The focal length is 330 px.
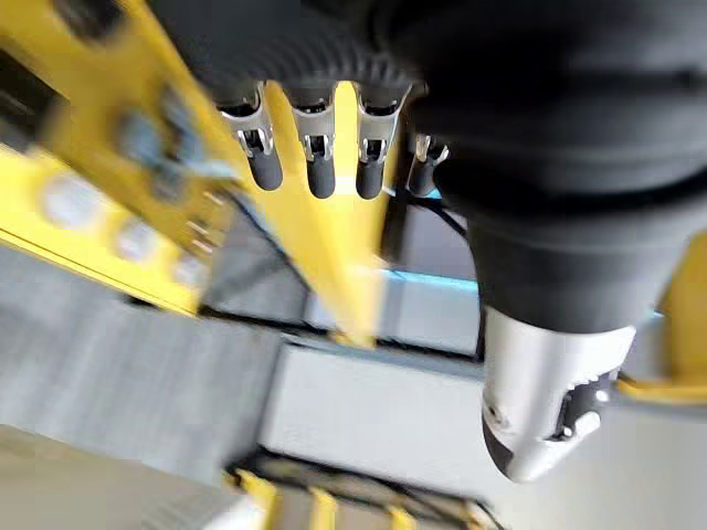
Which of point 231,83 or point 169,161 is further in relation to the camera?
point 169,161

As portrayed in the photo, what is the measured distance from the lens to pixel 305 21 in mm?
63

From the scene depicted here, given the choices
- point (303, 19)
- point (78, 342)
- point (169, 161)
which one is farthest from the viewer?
point (78, 342)

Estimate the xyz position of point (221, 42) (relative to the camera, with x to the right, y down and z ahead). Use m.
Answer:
(-0.030, -0.048, 0.070)

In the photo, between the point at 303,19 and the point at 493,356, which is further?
the point at 493,356

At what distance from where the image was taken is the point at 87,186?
1.707 feet

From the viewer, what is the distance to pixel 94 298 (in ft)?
2.947

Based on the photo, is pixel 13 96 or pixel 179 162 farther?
pixel 179 162

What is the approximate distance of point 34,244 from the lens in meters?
0.467

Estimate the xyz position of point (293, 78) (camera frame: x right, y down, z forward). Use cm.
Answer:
(-1.6, -4.5, 7.9)

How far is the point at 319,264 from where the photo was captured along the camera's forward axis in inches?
12.07

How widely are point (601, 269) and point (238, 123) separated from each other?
0.329 feet

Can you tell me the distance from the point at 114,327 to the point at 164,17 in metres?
1.141

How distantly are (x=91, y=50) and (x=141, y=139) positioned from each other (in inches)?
5.58

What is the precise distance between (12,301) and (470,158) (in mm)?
1036

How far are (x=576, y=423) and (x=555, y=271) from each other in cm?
7.1

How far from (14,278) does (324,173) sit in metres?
0.945

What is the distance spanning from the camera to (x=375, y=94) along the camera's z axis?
0.096 m

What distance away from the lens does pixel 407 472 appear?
6.259 ft

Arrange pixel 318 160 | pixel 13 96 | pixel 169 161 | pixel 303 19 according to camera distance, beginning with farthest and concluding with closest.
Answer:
pixel 169 161 > pixel 13 96 > pixel 318 160 > pixel 303 19

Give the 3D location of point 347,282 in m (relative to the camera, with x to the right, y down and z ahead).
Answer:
(-0.016, 0.010, 0.349)

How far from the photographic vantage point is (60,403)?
857 mm

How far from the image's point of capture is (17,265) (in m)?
0.726
